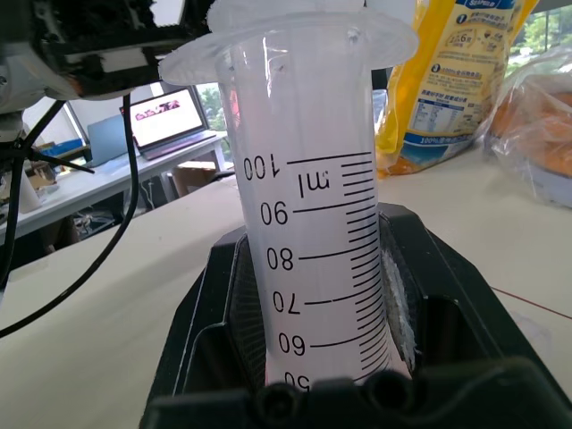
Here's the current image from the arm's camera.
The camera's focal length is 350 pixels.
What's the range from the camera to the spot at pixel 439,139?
48.2 centimeters
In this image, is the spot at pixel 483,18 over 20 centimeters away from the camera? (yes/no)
yes
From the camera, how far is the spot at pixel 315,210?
7.2 centimeters
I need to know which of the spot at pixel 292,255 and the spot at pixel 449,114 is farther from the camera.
the spot at pixel 449,114
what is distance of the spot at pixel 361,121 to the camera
7.4 centimeters
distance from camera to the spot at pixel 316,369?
8.0 centimeters
